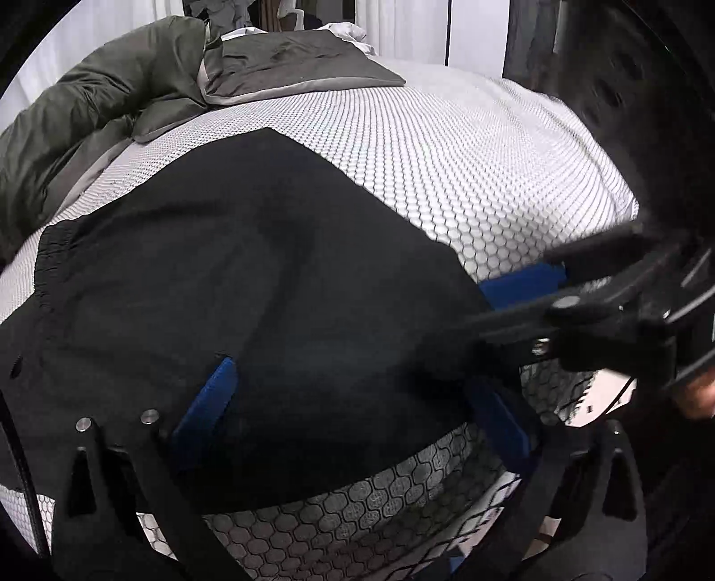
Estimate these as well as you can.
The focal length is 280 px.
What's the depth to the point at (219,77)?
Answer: It's about 48 cm away.
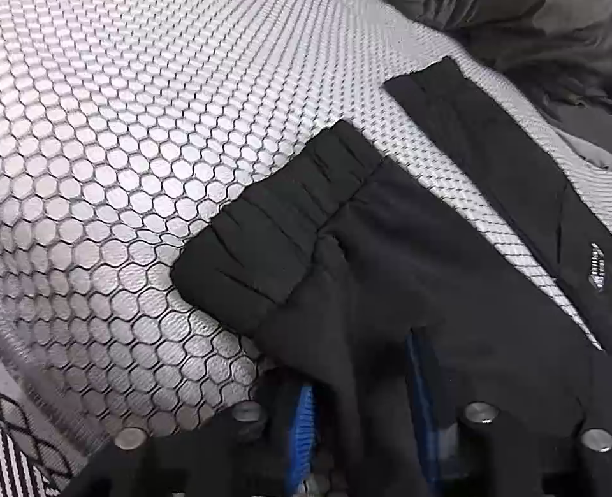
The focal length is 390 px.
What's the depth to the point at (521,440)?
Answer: It's about 6 cm away.
